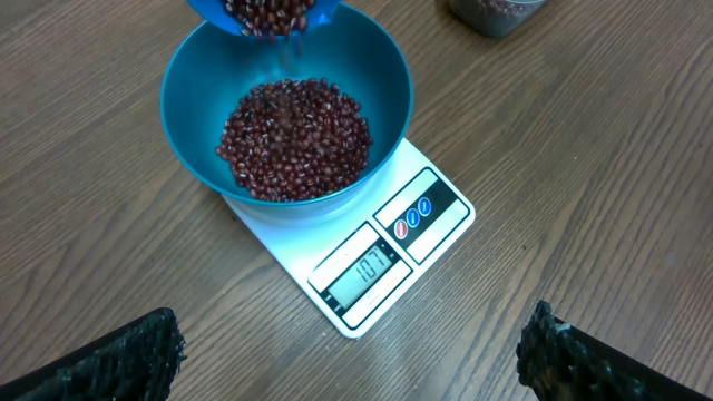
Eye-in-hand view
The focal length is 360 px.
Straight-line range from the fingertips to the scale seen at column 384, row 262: 19.8cm.
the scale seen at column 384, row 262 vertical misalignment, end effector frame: 10.0cm down.
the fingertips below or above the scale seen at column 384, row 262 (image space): Below.
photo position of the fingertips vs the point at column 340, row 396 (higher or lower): Higher.
